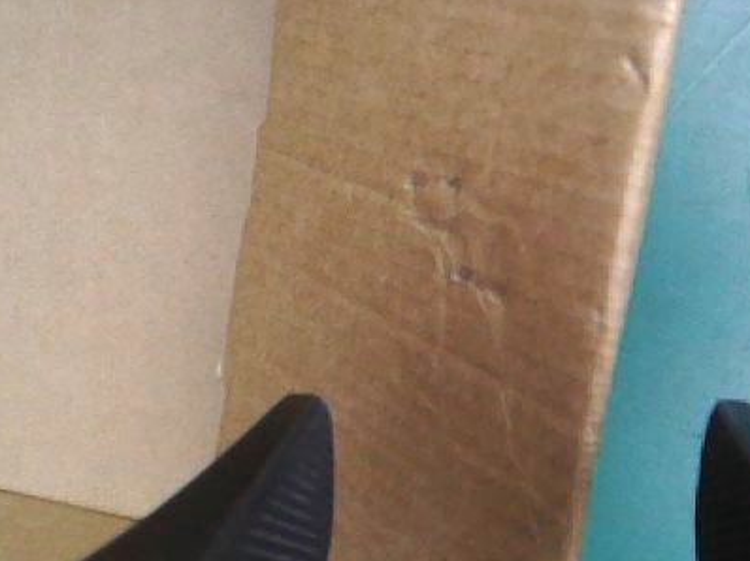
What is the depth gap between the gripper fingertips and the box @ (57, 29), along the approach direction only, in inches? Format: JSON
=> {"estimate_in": 5.4}
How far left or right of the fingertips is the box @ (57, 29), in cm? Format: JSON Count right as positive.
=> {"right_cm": -11.5}
